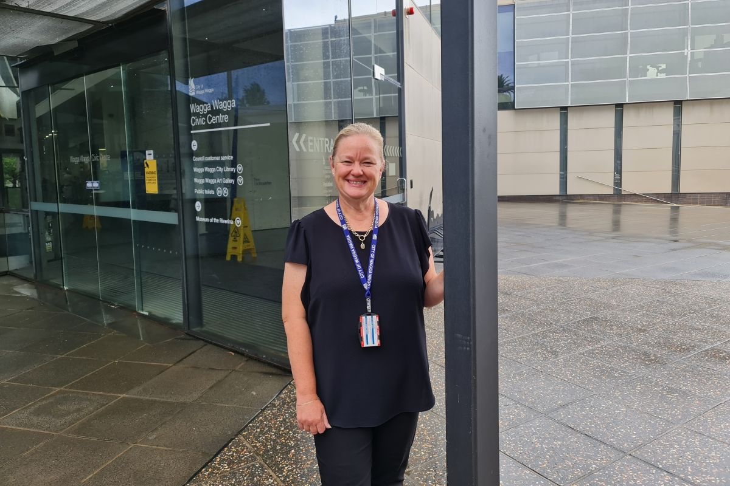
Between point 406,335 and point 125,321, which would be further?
point 125,321

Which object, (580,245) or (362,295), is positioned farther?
(580,245)

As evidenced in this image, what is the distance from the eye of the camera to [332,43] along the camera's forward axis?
15.0ft

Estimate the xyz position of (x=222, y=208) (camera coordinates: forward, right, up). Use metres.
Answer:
(5.20, -1.34, 0.32)

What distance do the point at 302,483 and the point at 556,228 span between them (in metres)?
13.2

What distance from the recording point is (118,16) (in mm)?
5926

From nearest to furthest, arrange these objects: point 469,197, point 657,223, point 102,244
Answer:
point 469,197 → point 102,244 → point 657,223

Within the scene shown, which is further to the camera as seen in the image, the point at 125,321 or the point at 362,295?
the point at 125,321

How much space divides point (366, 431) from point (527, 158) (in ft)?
85.4

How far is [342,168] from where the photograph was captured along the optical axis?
197 centimetres

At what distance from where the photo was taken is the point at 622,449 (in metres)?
3.16

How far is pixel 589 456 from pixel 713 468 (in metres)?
0.62

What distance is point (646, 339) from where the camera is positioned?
16.6 feet

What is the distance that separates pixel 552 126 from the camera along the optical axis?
26031 mm

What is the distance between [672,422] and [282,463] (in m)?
2.43

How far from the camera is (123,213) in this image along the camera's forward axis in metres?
6.73

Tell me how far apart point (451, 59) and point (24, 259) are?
986cm

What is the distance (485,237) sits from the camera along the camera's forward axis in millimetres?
1537

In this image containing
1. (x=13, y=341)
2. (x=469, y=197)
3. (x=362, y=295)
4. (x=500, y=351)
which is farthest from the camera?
(x=13, y=341)

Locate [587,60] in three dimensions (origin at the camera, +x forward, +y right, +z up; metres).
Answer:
(25.14, 10.17, 8.34)

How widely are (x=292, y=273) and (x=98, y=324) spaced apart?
17.2 ft

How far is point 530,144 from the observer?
2628cm

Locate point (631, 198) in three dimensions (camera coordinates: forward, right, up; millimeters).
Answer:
(24750, 11983, 2009)
